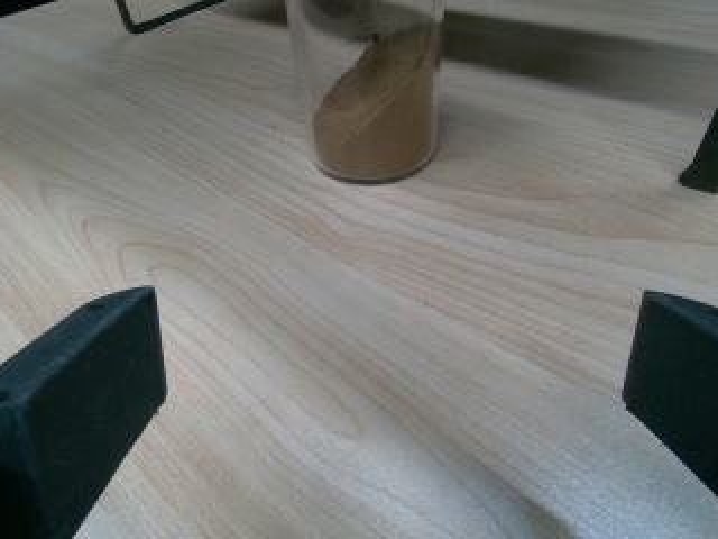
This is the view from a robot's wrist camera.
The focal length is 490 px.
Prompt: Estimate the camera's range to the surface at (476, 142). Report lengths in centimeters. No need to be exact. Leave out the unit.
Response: 20

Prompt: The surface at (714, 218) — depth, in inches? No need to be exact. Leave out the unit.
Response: 6

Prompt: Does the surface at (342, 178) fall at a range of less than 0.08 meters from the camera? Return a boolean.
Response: False

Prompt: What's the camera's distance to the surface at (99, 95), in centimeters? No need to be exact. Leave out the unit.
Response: 26

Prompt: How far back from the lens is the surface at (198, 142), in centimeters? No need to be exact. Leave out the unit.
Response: 22

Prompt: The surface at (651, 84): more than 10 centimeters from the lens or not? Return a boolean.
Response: True

